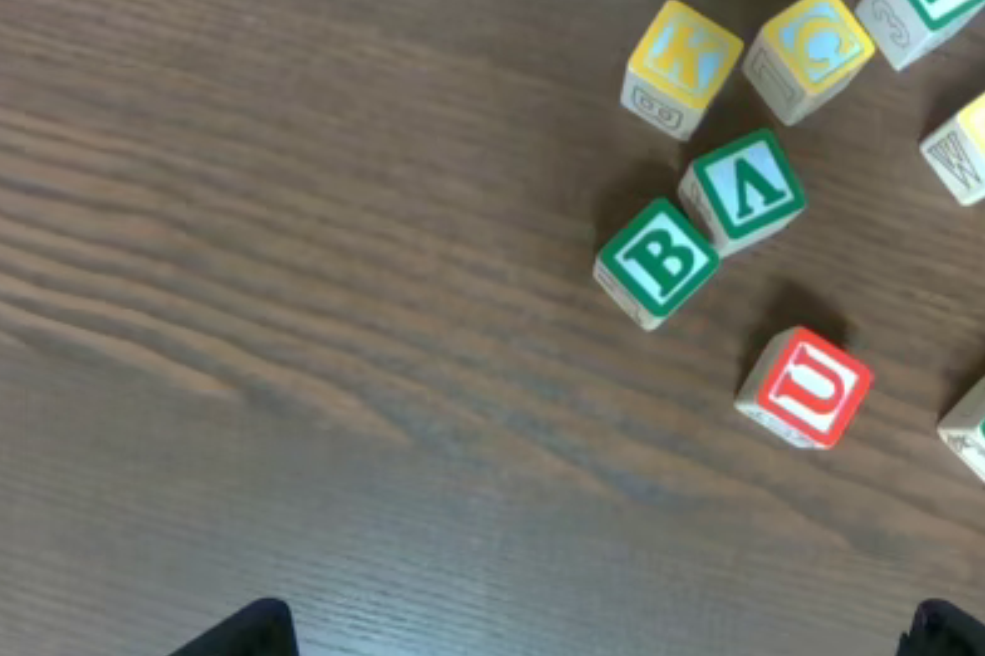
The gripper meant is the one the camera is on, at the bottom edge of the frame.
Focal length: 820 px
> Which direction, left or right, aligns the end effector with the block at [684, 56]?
right
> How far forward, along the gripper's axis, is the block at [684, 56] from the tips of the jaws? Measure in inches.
8.6 in
